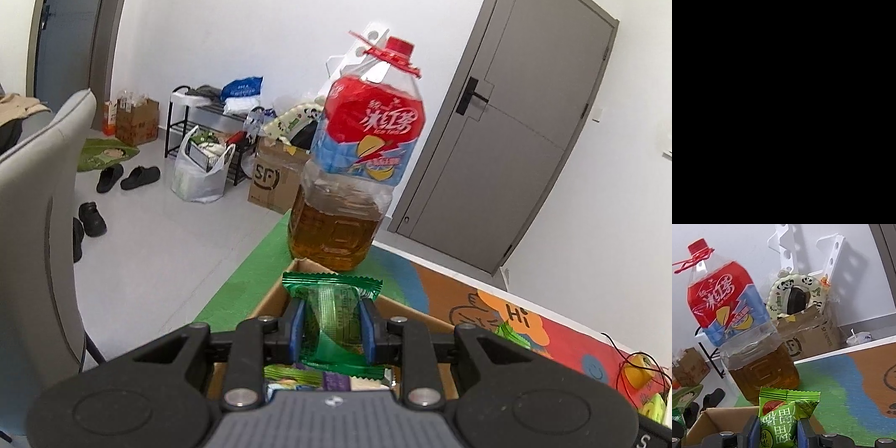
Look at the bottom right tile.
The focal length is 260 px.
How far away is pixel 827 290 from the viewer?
1592 millimetres

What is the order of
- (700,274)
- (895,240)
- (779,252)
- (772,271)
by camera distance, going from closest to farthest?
(700,274)
(895,240)
(779,252)
(772,271)

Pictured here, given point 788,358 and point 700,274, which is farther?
point 788,358

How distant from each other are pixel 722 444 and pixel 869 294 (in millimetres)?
1847

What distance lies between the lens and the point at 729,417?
0.298 m

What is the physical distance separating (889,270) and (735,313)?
1.562 m

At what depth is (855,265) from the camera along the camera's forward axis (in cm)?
171.3

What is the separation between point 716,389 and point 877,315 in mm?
1378

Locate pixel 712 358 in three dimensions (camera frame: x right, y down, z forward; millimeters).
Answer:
(-652, 205, 2328)

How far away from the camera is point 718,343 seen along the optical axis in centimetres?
39.2

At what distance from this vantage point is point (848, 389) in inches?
15.14

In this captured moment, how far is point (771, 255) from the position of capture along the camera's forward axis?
72.21 inches

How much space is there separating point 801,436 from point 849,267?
1758 millimetres

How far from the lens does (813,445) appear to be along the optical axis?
0.316 feet

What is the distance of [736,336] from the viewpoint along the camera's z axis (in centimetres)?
38.9

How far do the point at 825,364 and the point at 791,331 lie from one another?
124.5 centimetres

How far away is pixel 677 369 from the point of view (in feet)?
7.868

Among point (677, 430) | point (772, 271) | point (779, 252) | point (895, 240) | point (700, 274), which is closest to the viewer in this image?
point (677, 430)

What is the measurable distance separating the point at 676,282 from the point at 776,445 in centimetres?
232.3

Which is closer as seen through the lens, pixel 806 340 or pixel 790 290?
pixel 790 290

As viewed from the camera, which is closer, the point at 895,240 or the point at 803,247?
the point at 895,240

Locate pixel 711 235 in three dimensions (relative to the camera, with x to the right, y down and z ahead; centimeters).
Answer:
(-55.2, -78.7, 186.6)

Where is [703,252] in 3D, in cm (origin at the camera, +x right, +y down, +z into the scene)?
(-11.9, -12.7, 36.5)
